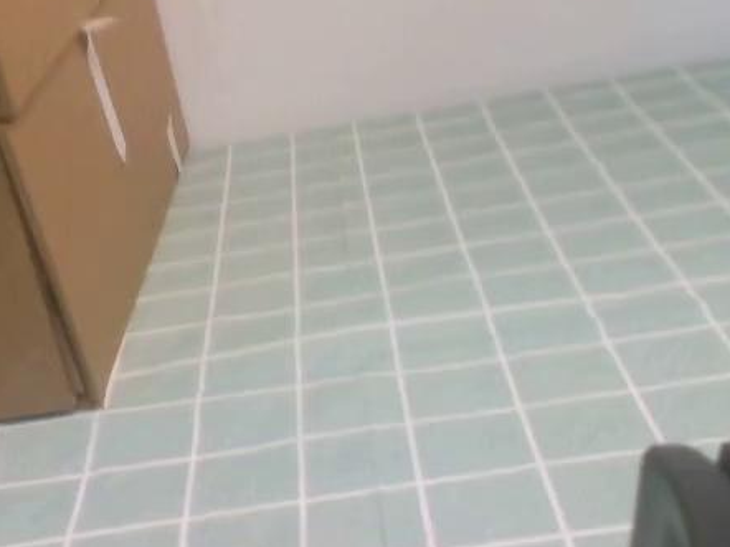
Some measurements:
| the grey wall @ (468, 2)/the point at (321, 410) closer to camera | the point at (321, 410) |
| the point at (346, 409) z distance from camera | 453 mm |
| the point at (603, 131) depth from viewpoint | 708 mm |
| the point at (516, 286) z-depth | 531 mm |
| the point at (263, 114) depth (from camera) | 780 mm |
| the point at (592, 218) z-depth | 591 mm |
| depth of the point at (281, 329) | 527 mm |
